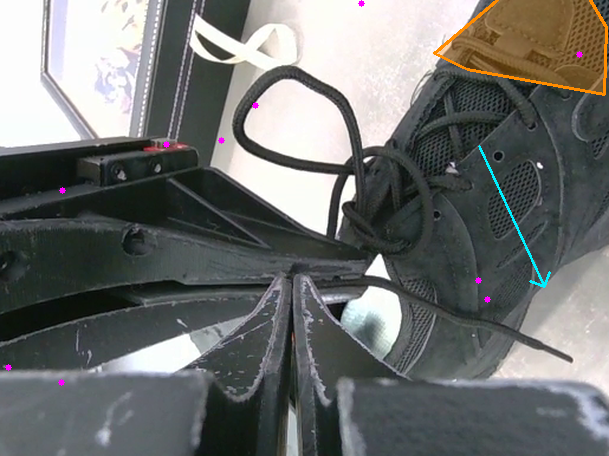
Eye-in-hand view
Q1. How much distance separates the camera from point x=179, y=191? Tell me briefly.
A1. The distance from the camera to point x=179, y=191 is 17.1 cm.

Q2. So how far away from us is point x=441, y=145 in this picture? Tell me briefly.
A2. The z-distance from the camera to point x=441, y=145 is 17.8 cm.

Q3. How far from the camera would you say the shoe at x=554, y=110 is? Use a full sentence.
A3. Looking through the camera, the shoe at x=554, y=110 is about 16.1 cm away.

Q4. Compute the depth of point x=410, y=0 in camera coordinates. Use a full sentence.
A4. In this image, the depth of point x=410, y=0 is roughly 28.3 cm.

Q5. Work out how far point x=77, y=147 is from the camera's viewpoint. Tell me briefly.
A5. The image puts point x=77, y=147 at a depth of 15.5 cm.

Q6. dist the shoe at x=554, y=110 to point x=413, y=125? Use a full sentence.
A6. The distance from the shoe at x=554, y=110 to point x=413, y=125 is 5.0 cm.

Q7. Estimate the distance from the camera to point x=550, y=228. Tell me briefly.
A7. The z-distance from the camera to point x=550, y=228 is 18.1 cm.

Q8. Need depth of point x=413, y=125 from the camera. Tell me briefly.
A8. Looking through the camera, point x=413, y=125 is about 18.2 cm away.

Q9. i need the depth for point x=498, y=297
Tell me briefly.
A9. Point x=498, y=297 sits 19.6 cm from the camera.

